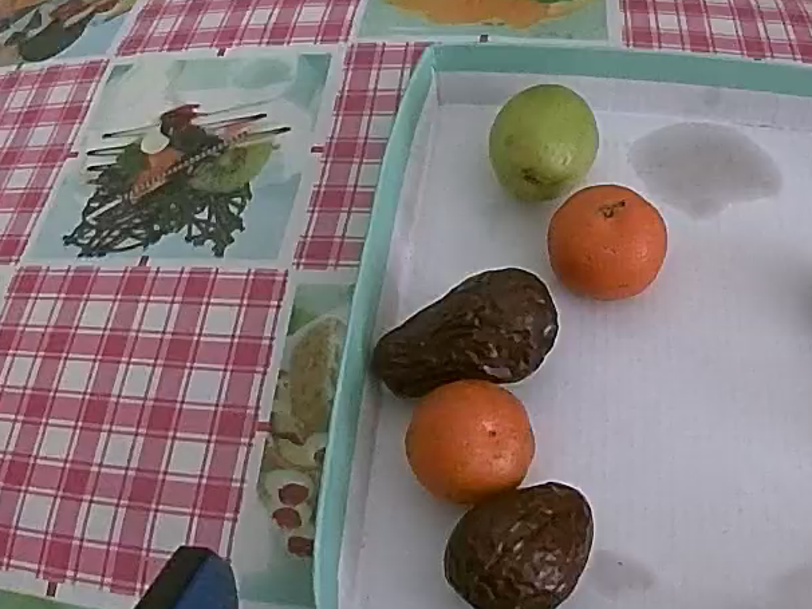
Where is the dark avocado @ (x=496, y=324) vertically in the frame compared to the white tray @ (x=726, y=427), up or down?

up

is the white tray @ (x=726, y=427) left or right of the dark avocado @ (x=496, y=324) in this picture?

right

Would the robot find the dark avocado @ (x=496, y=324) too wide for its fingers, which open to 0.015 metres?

Yes.

